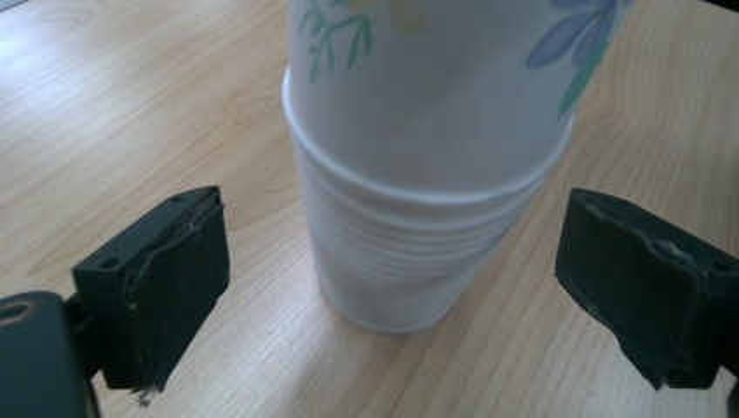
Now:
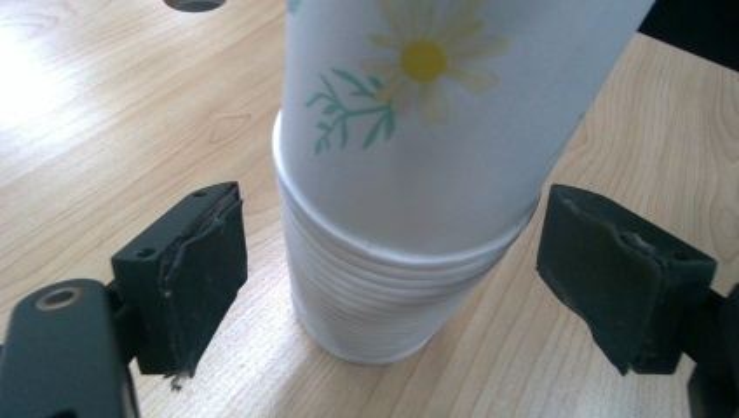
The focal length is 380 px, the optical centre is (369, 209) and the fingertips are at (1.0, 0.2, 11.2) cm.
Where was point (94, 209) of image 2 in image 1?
[132, 191]
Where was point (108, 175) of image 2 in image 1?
[143, 158]
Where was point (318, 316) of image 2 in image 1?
[339, 287]
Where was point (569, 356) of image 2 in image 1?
[590, 326]
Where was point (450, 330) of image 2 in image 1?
[470, 300]
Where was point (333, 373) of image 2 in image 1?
[355, 341]
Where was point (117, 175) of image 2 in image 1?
[151, 158]
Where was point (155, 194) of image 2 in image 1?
[186, 175]
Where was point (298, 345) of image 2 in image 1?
[322, 315]
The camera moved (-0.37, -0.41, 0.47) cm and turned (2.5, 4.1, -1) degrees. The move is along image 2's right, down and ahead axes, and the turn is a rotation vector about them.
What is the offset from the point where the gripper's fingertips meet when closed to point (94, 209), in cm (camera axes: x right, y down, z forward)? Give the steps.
Same point in image 1: (132, 191)
Lens distortion: small
Corrected for the turn = (132, 191) rotated by (-2.5, -4.1, 1) degrees = (93, 203)
Parallax in y = 203 - 209 = -6 px, too small to triangulate
Depth by eye ≈ 18.8 cm
Right of the camera ≈ -13.8 cm
Down from the camera ≈ 0.0 cm
Offset = (right, down, depth) - fingertips = (-13.8, 0.0, 18.8) - (1.0, 0.2, 11.2) = (-14.8, -0.2, 7.6) cm
Between the fingers? no
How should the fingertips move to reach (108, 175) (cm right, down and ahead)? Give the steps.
Same point in image 1: (143, 158)
Lens distortion: small
Corrected for the turn = (143, 158) rotated by (-2.5, -4.1, 1) degrees = (107, 168)
Parallax in y = 168 - 175 = -7 px, too small to triangulate
Depth by eye ≈ 20.1 cm
Right of the camera ≈ -14.0 cm
Down from the camera ≈ -1.8 cm
Offset = (right, down, depth) - fingertips = (-14.0, -1.8, 20.1) - (1.0, 0.2, 11.2) = (-15.0, -2.0, 8.9) cm
Between the fingers? no
